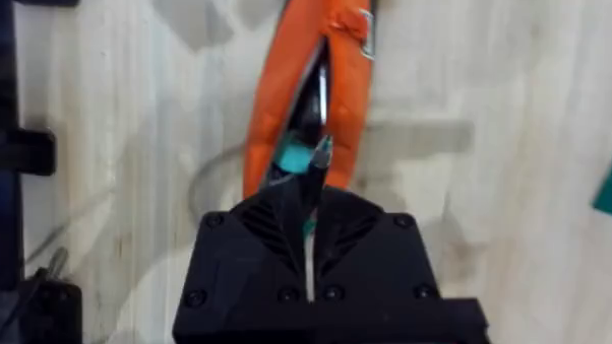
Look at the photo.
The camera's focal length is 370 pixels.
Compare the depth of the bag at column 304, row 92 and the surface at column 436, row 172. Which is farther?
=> The surface at column 436, row 172
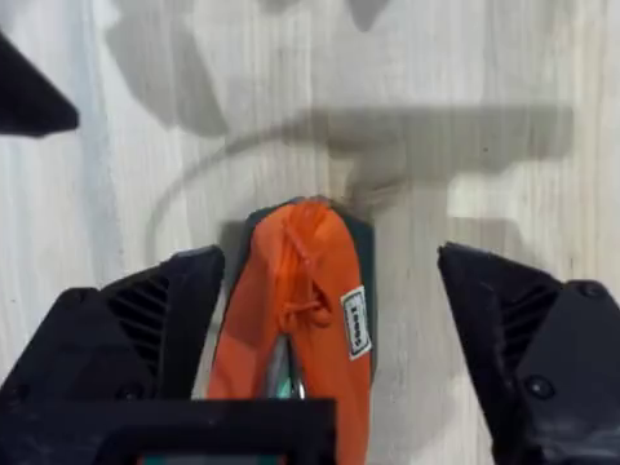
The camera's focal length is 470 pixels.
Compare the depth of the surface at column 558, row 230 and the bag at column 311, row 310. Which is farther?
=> The surface at column 558, row 230
